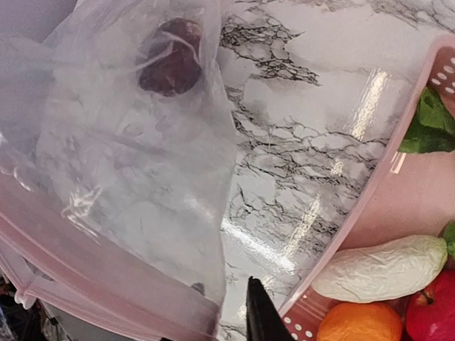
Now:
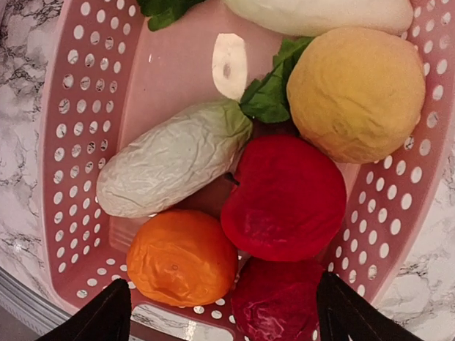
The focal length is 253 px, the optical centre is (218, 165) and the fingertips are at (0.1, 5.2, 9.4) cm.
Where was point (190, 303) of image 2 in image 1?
out of view
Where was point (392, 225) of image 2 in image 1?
out of view
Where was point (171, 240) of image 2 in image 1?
[373, 328]
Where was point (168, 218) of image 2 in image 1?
[373, 311]
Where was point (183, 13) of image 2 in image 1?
[429, 151]
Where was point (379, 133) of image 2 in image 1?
out of view
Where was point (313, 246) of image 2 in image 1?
out of view
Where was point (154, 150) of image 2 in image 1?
[395, 270]
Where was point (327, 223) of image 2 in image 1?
out of view
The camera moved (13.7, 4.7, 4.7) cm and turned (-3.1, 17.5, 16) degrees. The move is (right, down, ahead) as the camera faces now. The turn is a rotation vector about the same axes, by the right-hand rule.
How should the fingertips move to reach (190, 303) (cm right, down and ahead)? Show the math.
Same point in image 1: out of view, so can't triangulate
Depth by eye ≈ 15.7 cm
Right of the camera ≈ -1.9 cm
Down from the camera ≈ 9.5 cm
From the fingertips = (right, down, depth) − fingertips = (-1.9, 9.5, 15.7) − (0.1, 5.2, 9.4) = (-2.0, 4.3, 6.3) cm
Would closing now pinch that exact spot? no
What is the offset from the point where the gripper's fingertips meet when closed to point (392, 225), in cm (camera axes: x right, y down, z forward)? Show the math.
Same point in image 1: out of view, so can't triangulate
Depth by eye ≈ 11.3 cm
Right of the camera ≈ 9.5 cm
Down from the camera ≈ 3.3 cm
From the fingertips = (right, down, depth) − fingertips = (9.5, 3.3, 11.3) − (0.1, 5.2, 9.4) = (9.4, -1.9, 1.9) cm
Would closing now pinch that exact spot? no
